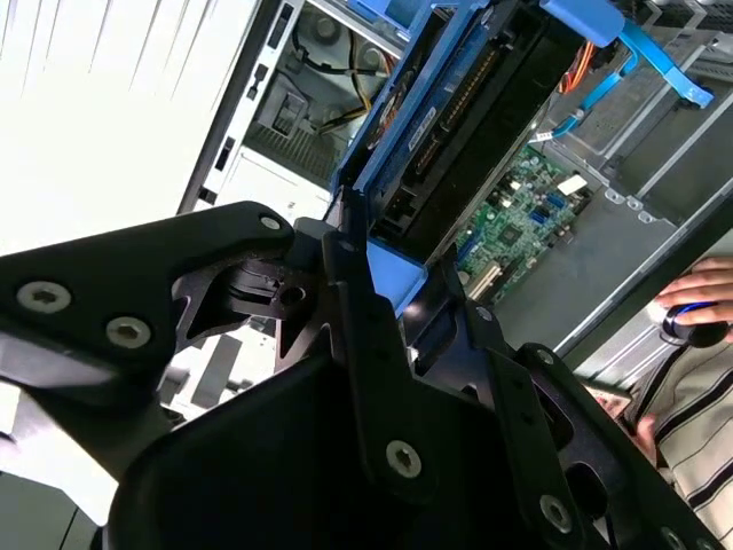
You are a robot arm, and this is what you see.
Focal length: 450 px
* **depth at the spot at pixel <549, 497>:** 7.1 centimeters
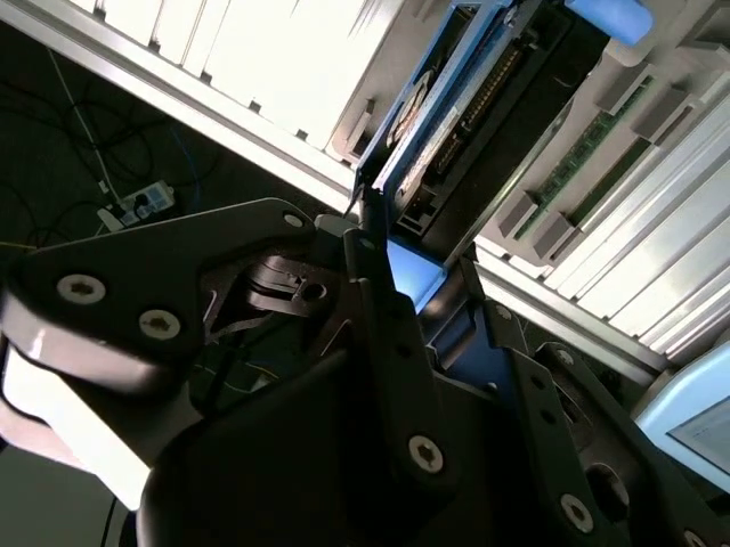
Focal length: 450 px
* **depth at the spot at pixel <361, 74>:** 31.8 centimeters
